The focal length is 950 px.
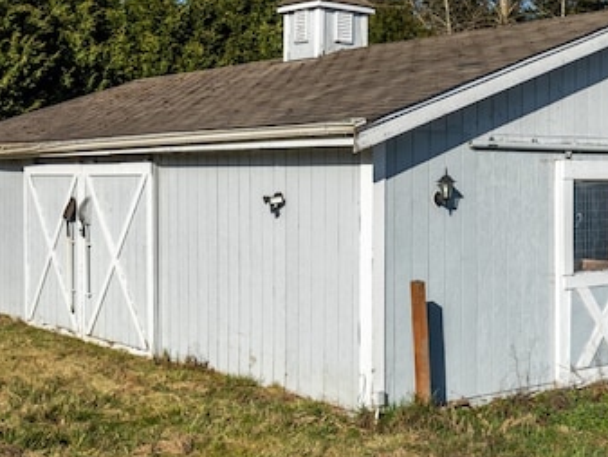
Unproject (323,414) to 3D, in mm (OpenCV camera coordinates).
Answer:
(152, 1365, 7107)

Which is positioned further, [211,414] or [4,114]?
[4,114]

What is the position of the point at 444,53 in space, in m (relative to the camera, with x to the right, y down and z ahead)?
(1.36, -1.69, 9.04)

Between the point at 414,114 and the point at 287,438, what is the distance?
2421 millimetres

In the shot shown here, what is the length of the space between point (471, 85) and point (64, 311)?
610 centimetres

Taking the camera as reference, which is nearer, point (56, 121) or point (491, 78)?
point (491, 78)

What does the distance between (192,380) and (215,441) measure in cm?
190

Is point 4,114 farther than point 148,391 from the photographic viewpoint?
Yes

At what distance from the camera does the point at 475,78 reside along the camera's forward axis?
7.17 m

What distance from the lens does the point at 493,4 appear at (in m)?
21.7

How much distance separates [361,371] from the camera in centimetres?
710

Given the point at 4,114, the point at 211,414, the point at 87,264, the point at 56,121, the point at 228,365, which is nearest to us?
the point at 211,414

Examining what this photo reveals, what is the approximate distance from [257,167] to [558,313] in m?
2.87

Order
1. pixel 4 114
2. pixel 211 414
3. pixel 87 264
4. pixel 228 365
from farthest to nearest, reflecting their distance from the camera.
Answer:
pixel 4 114, pixel 87 264, pixel 228 365, pixel 211 414

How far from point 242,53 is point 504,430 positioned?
56.5 ft

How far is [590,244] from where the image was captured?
27.9ft

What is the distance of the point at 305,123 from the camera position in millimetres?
7083

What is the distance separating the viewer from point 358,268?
7084 mm

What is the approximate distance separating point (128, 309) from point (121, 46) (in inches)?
478

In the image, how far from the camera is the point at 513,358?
783cm

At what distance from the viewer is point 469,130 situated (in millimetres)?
7542

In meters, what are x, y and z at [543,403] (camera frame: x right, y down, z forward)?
(1.90, 1.39, 7.51)

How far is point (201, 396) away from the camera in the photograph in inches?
308
